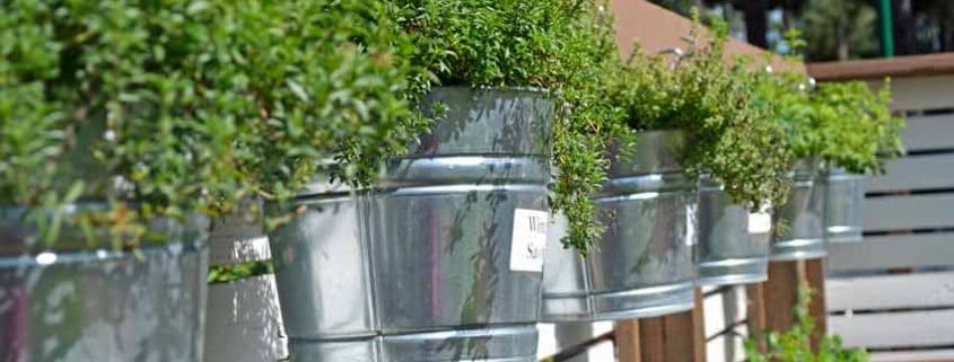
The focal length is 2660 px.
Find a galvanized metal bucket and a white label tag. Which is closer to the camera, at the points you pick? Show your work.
Galvanized metal bucket: at (631, 244), depth: about 406.7 cm
White label tag: at (528, 240), depth: about 328.5 cm
Compare the depths: 328.5 < 406.7
Closer: white label tag
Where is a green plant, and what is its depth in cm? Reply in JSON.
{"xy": [708, 115], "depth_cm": 420.2}
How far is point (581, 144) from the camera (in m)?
3.433
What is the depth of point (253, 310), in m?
3.431
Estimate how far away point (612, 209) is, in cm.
406.3
